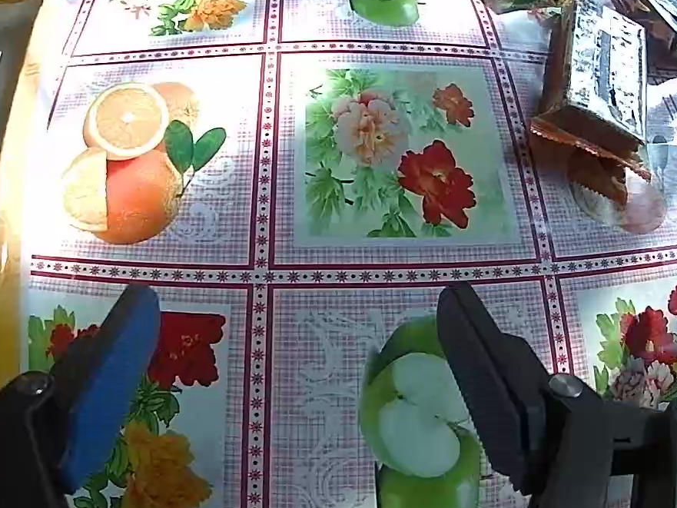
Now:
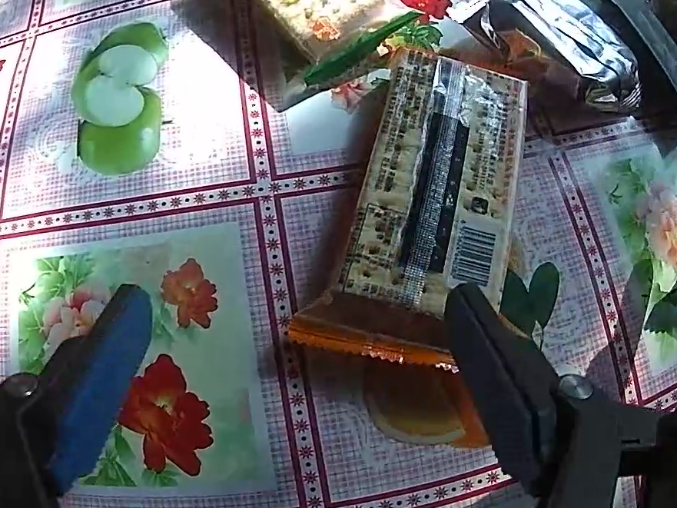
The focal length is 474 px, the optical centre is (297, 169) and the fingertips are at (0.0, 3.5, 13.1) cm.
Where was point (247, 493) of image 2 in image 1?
[501, 245]
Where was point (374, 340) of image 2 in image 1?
[581, 141]
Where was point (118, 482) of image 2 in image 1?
[400, 233]
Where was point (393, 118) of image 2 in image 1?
[577, 27]
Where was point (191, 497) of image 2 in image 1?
[460, 246]
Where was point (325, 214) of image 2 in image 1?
[534, 75]
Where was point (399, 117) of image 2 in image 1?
[580, 27]
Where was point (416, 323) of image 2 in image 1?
[609, 134]
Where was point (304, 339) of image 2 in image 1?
[541, 134]
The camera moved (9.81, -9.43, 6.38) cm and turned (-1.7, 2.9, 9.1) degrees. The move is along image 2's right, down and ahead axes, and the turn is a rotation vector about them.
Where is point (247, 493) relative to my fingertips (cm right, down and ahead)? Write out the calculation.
In image 1: (501, 245)
Lens distortion: too large to triangulate
Depth ≈ 13.0 cm
Right of the camera ≈ -1.7 cm
Down from the camera ≈ 10.8 cm
Offset = (right, down, depth) - fingertips = (-1.7, 10.8, 13.0) - (0.0, 3.5, 13.1) = (-1.7, 7.3, -0.1) cm
Between the fingers? no
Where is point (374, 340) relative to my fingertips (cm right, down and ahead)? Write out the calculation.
In image 1: (581, 141)
Lens distortion: too large to triangulate
Depth ≈ 14.2 cm
Right of the camera ≈ 2.5 cm
Down from the camera ≈ 5.4 cm
Offset = (right, down, depth) - fingertips = (2.5, 5.4, 14.2) - (0.0, 3.5, 13.1) = (2.5, 1.9, 1.1) cm
Between the fingers? no
